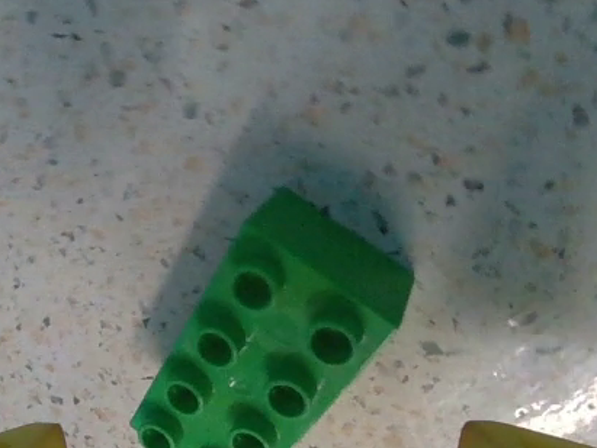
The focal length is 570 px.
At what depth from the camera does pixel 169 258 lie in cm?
12.8

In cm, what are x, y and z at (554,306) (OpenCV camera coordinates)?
(4.6, 1.5, 10.5)

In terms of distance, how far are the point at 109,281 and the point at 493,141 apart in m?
0.09

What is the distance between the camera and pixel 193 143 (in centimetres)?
11.5

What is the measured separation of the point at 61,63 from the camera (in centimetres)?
11.7

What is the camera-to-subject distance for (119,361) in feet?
0.48

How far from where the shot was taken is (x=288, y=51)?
0.10m

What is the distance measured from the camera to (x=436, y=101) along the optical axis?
3.86 inches

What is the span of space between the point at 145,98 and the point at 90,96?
1.4 centimetres

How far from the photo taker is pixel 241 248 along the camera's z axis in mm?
98

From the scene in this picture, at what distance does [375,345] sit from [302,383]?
0.049ft

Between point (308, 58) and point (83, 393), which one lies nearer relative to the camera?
point (308, 58)

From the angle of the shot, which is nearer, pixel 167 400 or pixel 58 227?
pixel 167 400

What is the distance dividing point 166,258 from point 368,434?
0.200ft

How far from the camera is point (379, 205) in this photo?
108 mm

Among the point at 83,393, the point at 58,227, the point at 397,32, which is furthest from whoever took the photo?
the point at 83,393

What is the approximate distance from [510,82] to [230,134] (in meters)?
0.05

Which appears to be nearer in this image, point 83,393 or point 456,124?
point 456,124

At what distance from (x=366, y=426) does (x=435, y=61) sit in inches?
3.15

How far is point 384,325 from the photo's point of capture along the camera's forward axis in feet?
0.31

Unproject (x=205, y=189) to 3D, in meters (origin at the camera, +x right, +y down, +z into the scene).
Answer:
(-0.020, -0.007, 0.118)

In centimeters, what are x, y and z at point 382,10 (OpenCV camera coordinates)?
(1.4, -3.5, 9.5)

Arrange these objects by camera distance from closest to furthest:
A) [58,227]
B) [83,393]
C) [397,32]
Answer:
[397,32] < [58,227] < [83,393]
